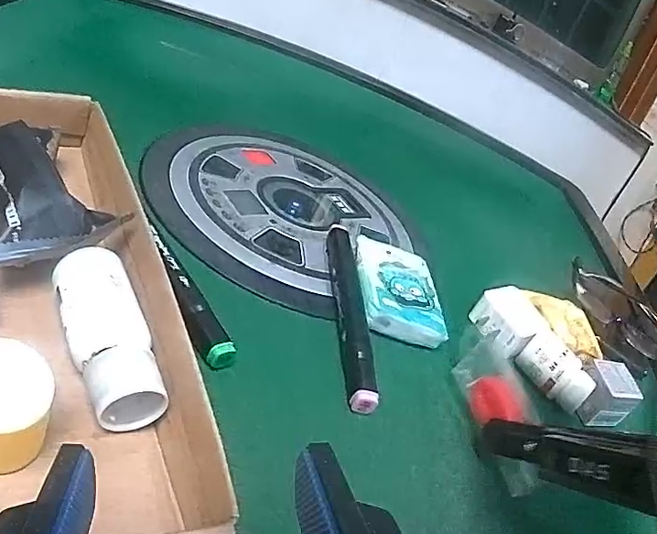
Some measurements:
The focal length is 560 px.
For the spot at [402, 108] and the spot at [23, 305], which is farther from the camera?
the spot at [402, 108]

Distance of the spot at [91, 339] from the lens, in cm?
19.4 centimeters

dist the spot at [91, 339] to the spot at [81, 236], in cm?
5.3 centimeters

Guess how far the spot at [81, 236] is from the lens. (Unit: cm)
22.3 centimeters

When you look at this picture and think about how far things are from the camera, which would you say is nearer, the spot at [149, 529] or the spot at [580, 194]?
the spot at [149, 529]

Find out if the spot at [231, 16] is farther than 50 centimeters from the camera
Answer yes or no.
yes

